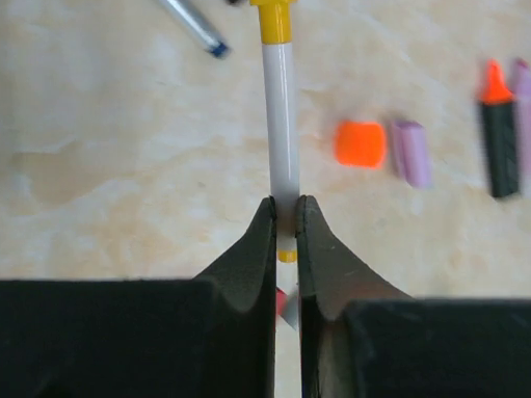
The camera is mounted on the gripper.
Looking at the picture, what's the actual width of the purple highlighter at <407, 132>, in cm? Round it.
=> That'd be about 2 cm.
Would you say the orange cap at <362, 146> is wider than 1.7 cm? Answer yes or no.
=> Yes
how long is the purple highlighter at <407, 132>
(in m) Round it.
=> Roughly 0.04 m.
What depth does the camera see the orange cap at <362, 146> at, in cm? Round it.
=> That's 25 cm.
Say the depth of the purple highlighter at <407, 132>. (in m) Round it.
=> Maybe 0.27 m.
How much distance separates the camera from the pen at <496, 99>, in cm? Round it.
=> Roughly 31 cm from the viewpoint.
